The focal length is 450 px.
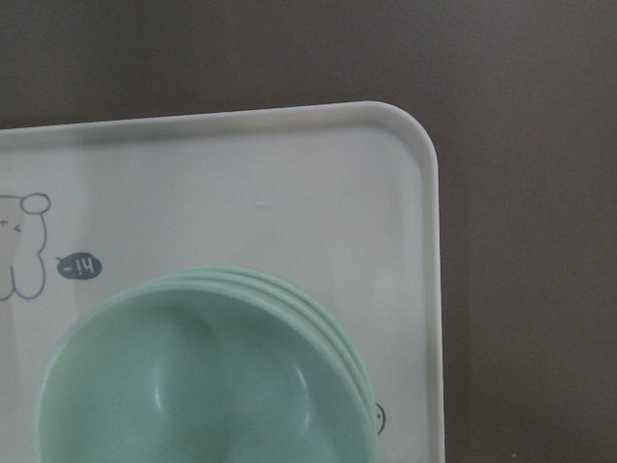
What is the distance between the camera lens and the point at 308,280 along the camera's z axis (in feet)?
0.792

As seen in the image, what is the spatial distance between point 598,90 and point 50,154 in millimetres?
292

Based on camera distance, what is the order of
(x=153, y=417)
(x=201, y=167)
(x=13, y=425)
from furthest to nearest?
(x=13, y=425) → (x=201, y=167) → (x=153, y=417)

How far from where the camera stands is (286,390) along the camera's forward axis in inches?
8.84

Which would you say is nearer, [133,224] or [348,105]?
[348,105]

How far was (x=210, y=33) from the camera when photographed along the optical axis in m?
0.238

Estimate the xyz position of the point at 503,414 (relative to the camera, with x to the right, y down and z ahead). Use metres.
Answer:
(0.103, 0.098, 0.236)

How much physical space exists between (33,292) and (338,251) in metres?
0.184

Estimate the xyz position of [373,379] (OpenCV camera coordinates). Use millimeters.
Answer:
(35, 81, 241)

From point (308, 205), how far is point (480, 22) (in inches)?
4.91

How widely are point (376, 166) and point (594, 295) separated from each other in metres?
0.128

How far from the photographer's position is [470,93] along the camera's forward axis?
22.3 centimetres

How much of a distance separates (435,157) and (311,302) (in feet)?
0.324

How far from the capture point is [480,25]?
0.720 ft

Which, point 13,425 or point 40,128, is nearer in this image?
point 40,128

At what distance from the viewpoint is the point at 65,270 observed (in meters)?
0.261

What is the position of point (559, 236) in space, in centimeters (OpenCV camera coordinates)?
(12.6, 0.3, 22.4)

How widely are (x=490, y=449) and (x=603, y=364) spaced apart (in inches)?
2.88

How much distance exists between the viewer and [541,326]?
22.9cm

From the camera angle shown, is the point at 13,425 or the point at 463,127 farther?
the point at 13,425

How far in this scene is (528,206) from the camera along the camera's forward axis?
0.737 ft

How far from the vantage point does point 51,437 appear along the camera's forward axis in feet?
0.625

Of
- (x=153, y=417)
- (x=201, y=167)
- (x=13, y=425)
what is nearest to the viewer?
(x=153, y=417)
